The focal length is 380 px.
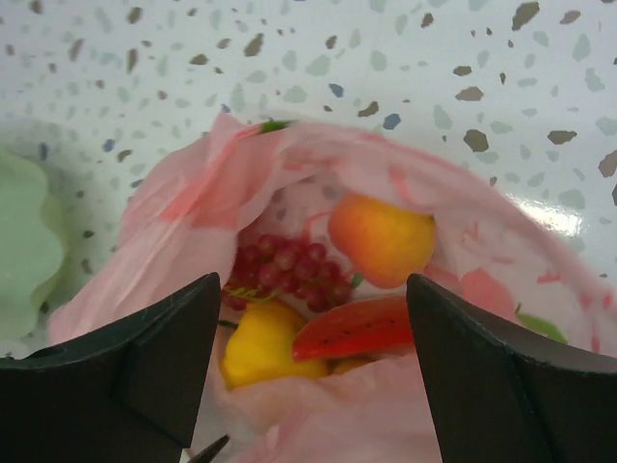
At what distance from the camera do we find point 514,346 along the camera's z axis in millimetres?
77

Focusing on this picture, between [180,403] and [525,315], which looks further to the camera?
[525,315]

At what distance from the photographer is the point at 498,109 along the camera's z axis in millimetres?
302

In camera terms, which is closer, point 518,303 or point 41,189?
point 518,303

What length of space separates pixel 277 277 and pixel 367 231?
86 millimetres

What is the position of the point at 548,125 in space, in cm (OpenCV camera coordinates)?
(18.1, -8.7, 29.4)

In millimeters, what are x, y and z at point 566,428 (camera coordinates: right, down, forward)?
(39, 30, 58)

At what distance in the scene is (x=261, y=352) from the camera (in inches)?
11.40

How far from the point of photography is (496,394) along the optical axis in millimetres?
76

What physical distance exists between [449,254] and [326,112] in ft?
0.533

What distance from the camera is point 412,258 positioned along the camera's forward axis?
27.4 centimetres

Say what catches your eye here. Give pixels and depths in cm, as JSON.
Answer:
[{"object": "red watermelon slice", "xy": [359, 328], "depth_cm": 28.1}, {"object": "yellow fruit", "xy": [258, 345], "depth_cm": 29.0}]

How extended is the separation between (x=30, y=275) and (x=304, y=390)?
0.356m

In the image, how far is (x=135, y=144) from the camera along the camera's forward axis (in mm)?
389

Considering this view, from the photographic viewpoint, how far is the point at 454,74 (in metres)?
0.309

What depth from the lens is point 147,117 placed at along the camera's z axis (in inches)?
15.13

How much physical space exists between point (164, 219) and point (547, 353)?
0.691ft

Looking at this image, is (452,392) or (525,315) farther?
(525,315)
